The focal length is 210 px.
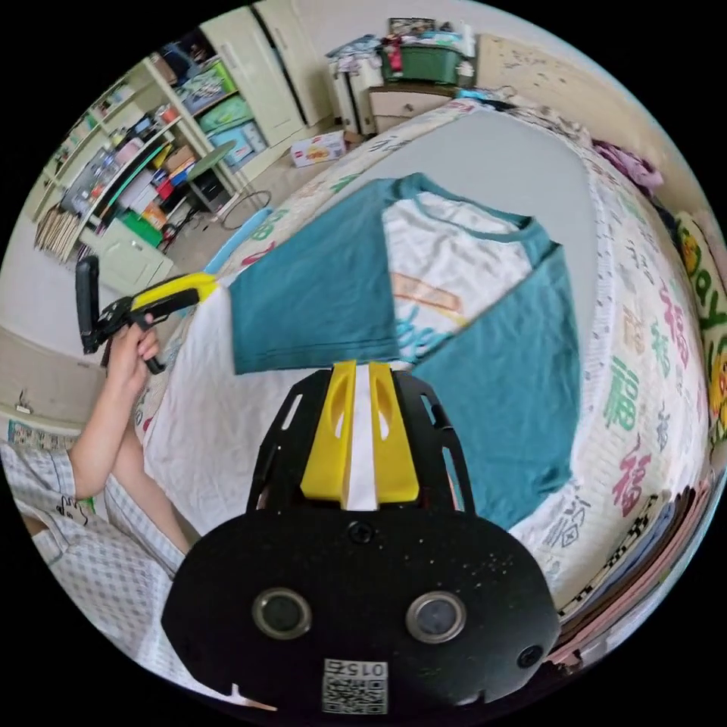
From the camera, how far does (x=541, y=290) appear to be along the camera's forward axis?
0.215m

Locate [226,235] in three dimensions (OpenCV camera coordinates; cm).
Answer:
(-97.9, -95.2, 112.7)

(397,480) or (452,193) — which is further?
(452,193)

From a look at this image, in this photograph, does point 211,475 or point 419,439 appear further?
point 211,475

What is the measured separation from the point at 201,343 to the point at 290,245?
0.685 ft

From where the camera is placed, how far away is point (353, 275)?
255 mm

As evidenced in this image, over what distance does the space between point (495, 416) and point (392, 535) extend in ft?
0.676

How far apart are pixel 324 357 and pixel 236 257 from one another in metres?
0.324

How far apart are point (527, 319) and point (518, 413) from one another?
0.114 meters

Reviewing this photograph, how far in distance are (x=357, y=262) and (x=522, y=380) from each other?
9.79 inches

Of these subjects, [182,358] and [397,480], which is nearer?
[397,480]

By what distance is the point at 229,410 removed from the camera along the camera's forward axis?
243 mm

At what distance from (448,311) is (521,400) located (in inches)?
5.20

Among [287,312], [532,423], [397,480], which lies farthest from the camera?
[287,312]

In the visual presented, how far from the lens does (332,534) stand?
0.044 meters

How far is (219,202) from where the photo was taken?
3.690ft

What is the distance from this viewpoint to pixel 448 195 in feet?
0.890

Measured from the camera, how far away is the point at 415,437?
0.249 ft

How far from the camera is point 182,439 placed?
25.0 centimetres

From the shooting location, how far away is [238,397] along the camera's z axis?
24.4 cm

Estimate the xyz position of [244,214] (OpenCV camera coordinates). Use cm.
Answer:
(-86.2, -111.5, 113.7)

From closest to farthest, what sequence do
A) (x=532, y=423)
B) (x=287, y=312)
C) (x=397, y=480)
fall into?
(x=397, y=480)
(x=532, y=423)
(x=287, y=312)

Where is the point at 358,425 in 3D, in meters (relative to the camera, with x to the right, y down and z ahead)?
(-0.008, 0.057, 0.220)
